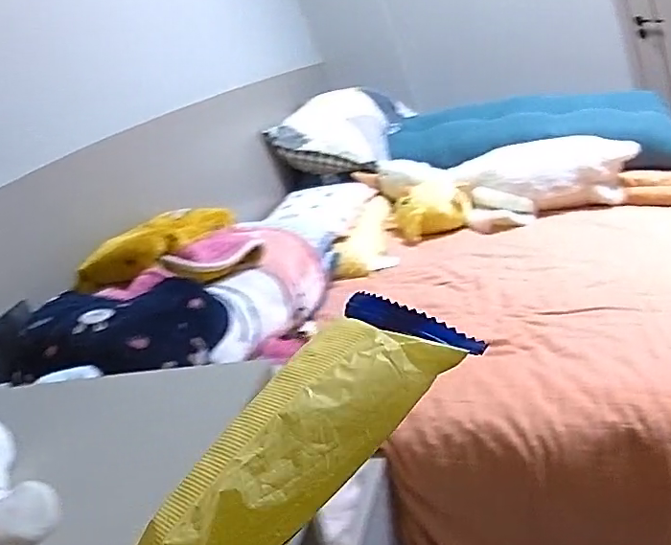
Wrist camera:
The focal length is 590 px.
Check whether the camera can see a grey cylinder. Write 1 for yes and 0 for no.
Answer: 0
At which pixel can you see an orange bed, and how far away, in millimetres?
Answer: column 659, row 382, 806 millimeters
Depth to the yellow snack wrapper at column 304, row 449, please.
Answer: Around 132 millimeters.
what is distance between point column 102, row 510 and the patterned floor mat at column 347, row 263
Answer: I don't see any patterned floor mat in this image.
